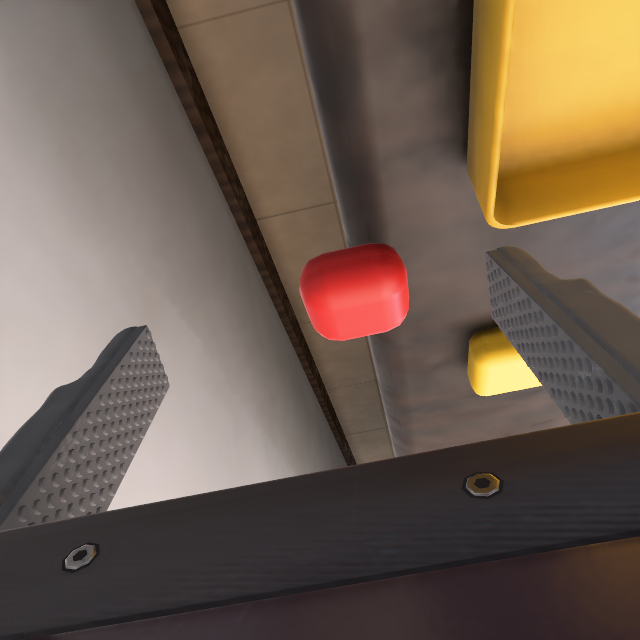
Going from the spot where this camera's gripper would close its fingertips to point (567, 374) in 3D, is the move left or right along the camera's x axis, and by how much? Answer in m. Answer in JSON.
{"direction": "right", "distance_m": 0.054}

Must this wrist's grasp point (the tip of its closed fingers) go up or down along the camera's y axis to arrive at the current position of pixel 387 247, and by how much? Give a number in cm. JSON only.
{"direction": "up", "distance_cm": 2.8}

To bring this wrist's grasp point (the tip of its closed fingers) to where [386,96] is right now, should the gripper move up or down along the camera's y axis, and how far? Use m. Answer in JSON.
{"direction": "up", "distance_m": 0.074}

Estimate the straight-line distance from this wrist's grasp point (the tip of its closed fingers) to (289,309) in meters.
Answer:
1.32

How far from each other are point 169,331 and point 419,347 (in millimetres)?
384

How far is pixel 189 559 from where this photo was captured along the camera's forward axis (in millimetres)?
66

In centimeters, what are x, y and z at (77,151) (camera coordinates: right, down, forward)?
(-21.6, -15.0, 50.2)

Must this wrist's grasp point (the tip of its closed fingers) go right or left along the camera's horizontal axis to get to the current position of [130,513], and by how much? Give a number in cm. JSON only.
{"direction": "left", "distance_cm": 2.6}

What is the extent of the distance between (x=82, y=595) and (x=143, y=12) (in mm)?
875

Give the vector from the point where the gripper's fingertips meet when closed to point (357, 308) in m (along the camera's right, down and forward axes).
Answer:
(0.014, -0.005, 0.025)

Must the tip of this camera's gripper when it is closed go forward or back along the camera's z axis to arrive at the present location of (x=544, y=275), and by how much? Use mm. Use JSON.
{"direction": "back", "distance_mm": 39}

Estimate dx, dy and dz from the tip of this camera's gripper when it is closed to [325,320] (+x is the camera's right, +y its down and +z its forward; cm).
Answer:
(0.2, 0.0, 3.2)

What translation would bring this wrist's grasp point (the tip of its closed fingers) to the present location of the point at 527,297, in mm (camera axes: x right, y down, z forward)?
(52, -6, -46)

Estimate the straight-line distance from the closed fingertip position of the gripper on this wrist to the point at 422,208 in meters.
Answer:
0.08

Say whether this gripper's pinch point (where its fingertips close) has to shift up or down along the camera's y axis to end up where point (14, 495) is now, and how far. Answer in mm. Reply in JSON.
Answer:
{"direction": "down", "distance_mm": 33}

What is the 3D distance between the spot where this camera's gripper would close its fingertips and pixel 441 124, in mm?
82

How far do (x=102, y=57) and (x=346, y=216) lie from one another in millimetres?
499

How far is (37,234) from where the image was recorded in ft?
1.35

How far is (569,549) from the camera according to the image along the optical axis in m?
0.06

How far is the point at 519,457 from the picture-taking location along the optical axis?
0.227ft
